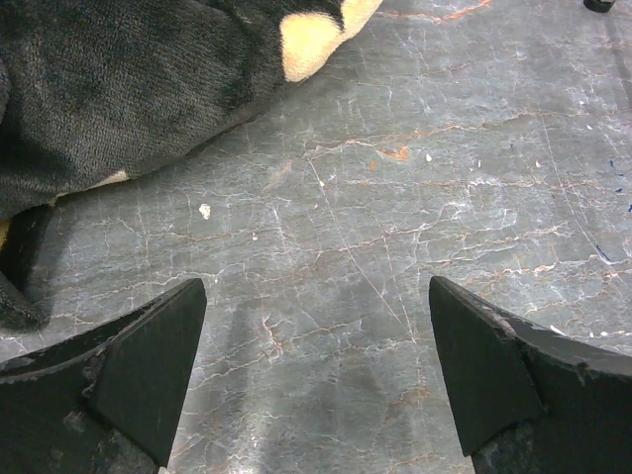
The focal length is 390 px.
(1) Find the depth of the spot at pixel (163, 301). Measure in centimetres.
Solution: 11.8 centimetres
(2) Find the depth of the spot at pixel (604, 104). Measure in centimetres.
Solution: 27.8 centimetres
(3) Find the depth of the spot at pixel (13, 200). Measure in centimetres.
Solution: 18.5 centimetres
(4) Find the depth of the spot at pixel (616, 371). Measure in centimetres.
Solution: 6.1 centimetres
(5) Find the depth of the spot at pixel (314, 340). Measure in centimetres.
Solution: 19.3 centimetres
